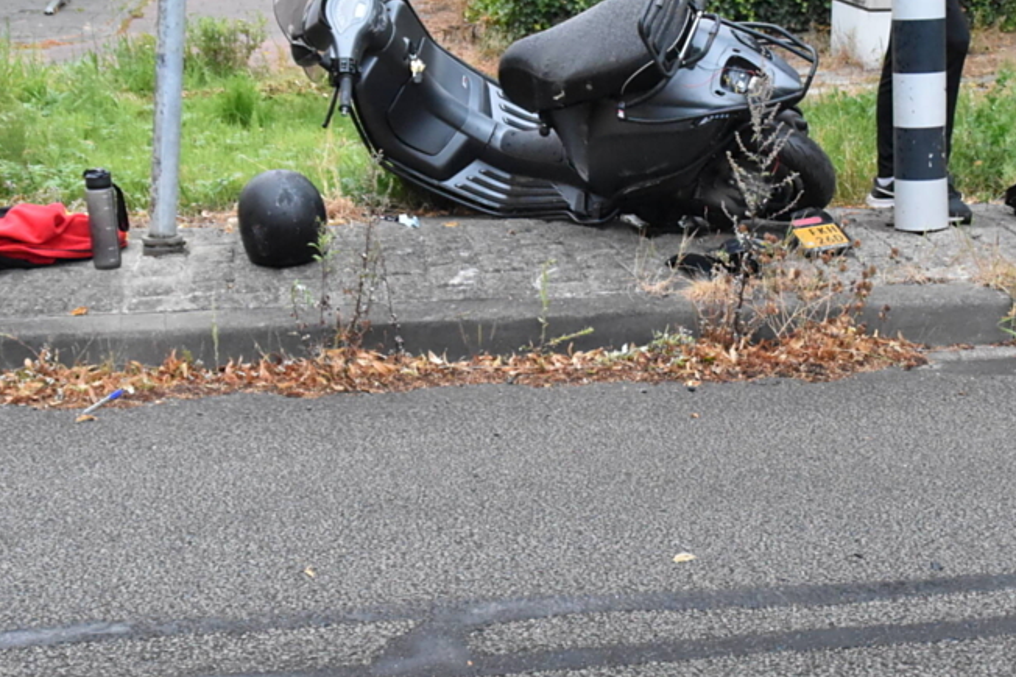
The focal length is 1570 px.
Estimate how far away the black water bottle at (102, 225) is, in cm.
545.7
